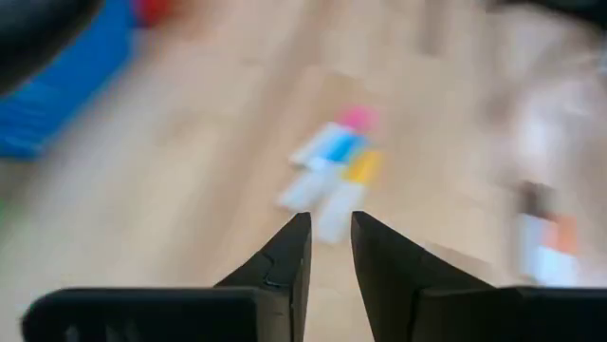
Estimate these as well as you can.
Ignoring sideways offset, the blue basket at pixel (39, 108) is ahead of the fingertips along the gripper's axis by nine centimetres.
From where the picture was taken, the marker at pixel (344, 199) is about twenty-three centimetres away.
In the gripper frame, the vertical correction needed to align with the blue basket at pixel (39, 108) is three centimetres up.
